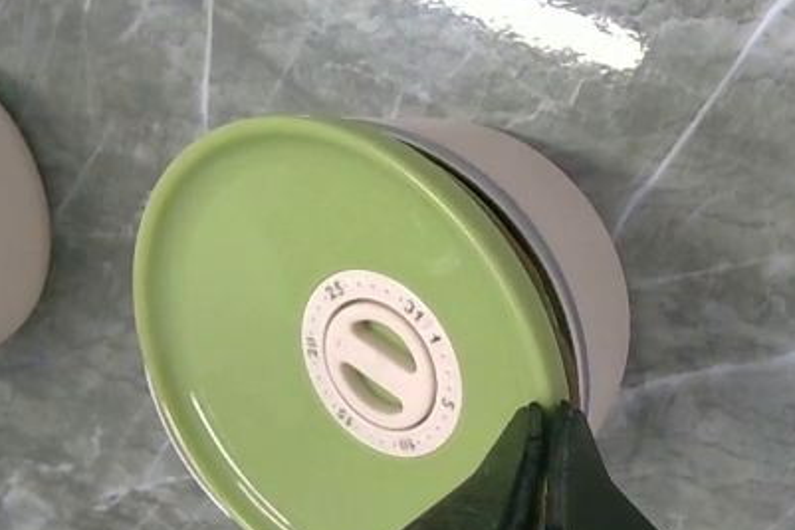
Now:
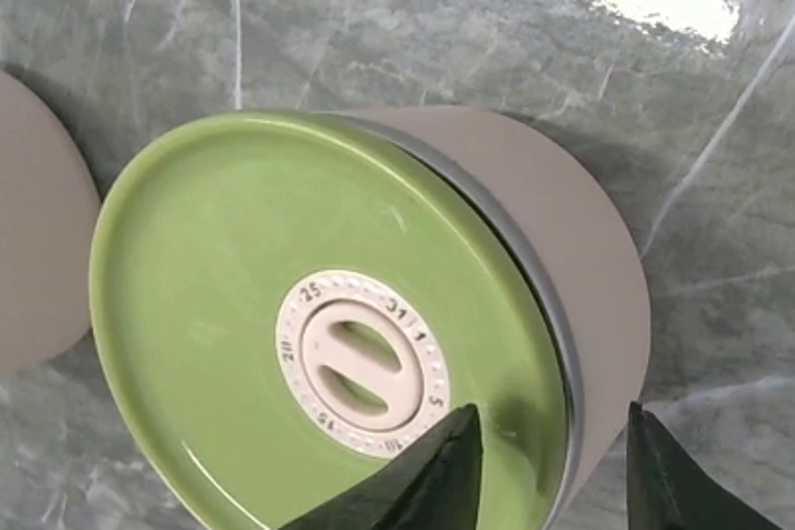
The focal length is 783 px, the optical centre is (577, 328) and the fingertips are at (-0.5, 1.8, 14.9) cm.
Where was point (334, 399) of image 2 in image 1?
[353, 396]
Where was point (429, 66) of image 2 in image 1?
[406, 69]
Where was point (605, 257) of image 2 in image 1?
[591, 255]
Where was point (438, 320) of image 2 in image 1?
[454, 325]
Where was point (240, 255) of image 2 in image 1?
[275, 252]
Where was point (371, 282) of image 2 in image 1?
[393, 285]
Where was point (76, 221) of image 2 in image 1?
[22, 210]
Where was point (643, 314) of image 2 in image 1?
[624, 309]
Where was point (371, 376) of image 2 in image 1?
[388, 375]
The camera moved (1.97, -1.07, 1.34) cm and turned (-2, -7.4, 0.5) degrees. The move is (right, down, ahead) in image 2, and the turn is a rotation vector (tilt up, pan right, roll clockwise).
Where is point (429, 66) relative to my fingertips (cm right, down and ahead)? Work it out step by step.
Same point in image 1: (406, 69)
Lens distortion: small
Without the rotation = (406, 69) rotated by (2, 7.4, -0.5) degrees = (506, 45)
Shift in x = 506 - 429 = 77 px
Pixels from centre = 506 - 577 = -71 px
Depth = (focal length × move right - pixels from centre × move ahead) / shift = (783 × 1.97 - (-71) × 1.34) / 77 = (1542.51 - (-95.14)) / 77 = 1637.65 / 77 = 21.3 cm
Right of the camera = (x - centre x) × depth / focal length = (429 - 577) × 21.3 / 783 = -4.0 cm
Down from the camera = (y - centre y) × depth / focal length = (66 - 328) × 21.3 / 783 = -7.1 cm
From the fingertips = (right, down, depth) - fingertips = (-4.0, -7.1, 21.3) - (-0.5, 1.8, 14.9) = (-3.5, -8.9, 6.4) cm
Between the fingers? no
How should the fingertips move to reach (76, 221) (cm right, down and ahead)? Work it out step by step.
Same point in image 1: (22, 210)
Lens distortion: small
Without the rotation = (22, 210) rotated by (2, 7.4, -0.5) degrees = (158, 196)
Shift in x = 158 - 76 = 82 px
Pixels from centre = 158 - 577 = -419 px
Depth = (focal length × move right - pixels from centre × move ahead) / shift = (783 × 1.97 - (-419) × 1.34) / 82 = (1542.51 - (-561.46)) / 82 = 2103.97 / 82 = 25.7 cm
Right of the camera ≈ -16.7 cm
Down from the camera ≈ -3.6 cm
From the fingertips = (right, down, depth) - fingertips = (-16.7, -3.6, 25.7) - (-0.5, 1.8, 14.9) = (-16.2, -5.4, 10.8) cm
Between the fingers? no
